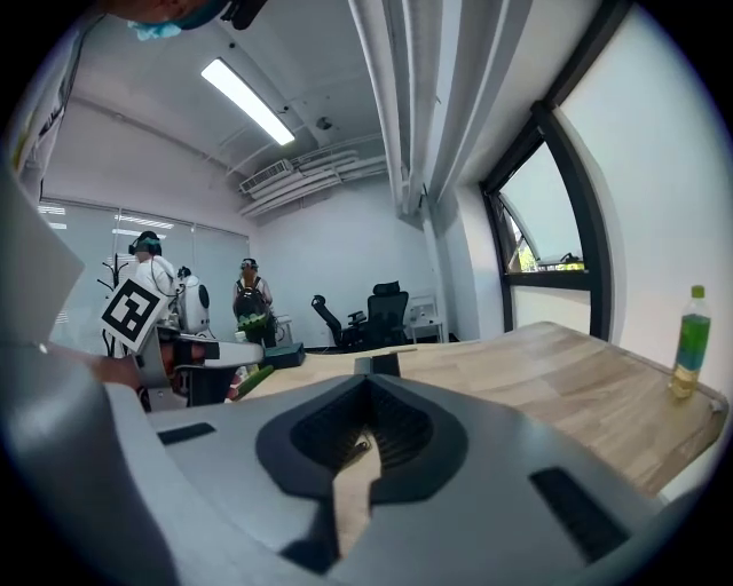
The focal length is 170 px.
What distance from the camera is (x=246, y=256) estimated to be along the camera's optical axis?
272.5cm

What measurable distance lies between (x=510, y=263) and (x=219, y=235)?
146.42 inches

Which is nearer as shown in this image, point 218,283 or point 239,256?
point 218,283

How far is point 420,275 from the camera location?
239.5 centimetres

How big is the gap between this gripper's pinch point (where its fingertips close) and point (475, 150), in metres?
1.357

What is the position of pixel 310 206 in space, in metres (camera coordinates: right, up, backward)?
(-0.935, 1.445, -2.720)

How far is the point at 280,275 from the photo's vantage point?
2.882 meters

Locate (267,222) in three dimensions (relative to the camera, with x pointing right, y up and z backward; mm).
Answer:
(-1879, 1306, -2928)

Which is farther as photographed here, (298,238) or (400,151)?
(298,238)

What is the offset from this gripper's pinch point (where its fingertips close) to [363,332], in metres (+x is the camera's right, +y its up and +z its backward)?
(-0.016, -0.455, -1.944)

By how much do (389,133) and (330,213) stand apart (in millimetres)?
1934

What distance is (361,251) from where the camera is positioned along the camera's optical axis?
2.564 metres

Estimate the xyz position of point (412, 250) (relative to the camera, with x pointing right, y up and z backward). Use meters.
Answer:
(0.682, 0.585, -2.402)

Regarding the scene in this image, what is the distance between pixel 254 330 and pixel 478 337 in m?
2.139

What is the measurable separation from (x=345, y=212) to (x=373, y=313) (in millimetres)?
1689

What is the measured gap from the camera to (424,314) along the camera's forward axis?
2057mm

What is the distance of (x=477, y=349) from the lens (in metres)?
0.530

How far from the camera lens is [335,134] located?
6.248 ft

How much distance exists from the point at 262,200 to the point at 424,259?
2.694m

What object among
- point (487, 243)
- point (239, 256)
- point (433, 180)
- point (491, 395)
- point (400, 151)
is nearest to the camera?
point (491, 395)

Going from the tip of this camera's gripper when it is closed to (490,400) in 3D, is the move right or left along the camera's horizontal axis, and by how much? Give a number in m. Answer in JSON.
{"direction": "right", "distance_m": 0.276}

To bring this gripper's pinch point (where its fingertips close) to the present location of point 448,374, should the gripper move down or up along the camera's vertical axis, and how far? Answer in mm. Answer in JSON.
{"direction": "down", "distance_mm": 186}

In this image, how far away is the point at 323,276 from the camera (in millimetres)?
2711

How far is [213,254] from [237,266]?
474 mm

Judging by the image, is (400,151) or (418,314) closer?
(400,151)

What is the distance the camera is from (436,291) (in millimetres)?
1996

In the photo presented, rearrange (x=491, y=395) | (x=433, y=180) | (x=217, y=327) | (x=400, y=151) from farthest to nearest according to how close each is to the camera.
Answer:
1. (x=217, y=327)
2. (x=433, y=180)
3. (x=400, y=151)
4. (x=491, y=395)
